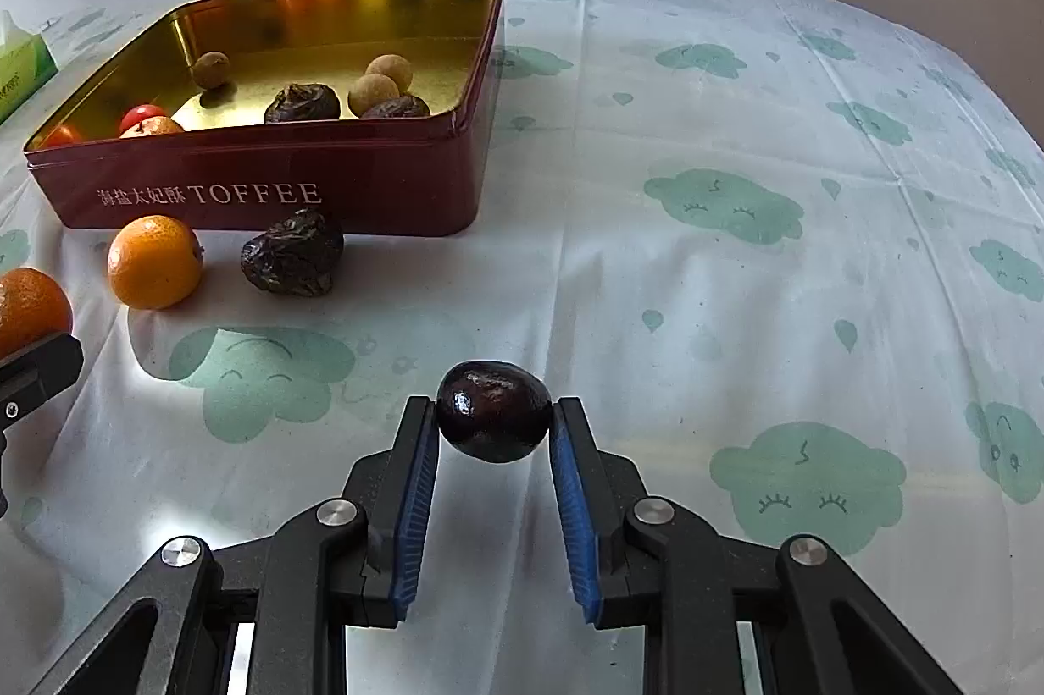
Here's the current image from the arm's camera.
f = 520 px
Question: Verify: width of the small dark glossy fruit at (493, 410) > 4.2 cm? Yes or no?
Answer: no

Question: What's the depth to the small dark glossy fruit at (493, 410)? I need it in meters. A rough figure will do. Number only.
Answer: 0.11

